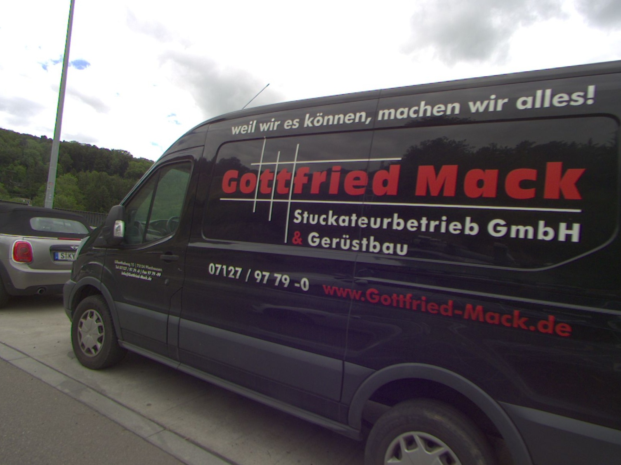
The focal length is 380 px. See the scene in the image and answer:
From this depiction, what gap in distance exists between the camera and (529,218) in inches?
72.1

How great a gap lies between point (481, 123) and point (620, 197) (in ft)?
2.26

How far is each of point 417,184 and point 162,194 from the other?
2.35 metres

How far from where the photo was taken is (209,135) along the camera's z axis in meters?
3.15

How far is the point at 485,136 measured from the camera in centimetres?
196

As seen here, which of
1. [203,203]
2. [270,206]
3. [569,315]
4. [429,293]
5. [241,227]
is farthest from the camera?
[203,203]

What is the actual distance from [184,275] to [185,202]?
568mm

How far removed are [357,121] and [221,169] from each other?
1.22 metres

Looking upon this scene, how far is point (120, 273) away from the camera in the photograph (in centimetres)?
350

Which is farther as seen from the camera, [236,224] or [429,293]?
[236,224]

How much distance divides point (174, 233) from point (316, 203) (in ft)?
4.78

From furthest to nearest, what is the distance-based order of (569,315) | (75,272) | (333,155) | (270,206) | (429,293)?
(75,272)
(270,206)
(333,155)
(429,293)
(569,315)

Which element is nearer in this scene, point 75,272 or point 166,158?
point 166,158

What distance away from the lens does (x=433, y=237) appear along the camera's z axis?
2.05 metres

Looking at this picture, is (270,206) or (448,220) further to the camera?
(270,206)

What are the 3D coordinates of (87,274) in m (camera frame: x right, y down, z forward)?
(-2.23, 0.41, 3.85)

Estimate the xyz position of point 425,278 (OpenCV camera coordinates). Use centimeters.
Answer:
(60, 24, 200)

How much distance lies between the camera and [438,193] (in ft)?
6.72

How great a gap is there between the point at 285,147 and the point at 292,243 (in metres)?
0.67

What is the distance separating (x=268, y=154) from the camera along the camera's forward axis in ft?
9.14

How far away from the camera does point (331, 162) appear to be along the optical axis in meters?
2.41

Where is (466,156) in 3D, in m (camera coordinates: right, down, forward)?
(0.82, -0.38, 2.01)

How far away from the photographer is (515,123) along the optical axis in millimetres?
1847
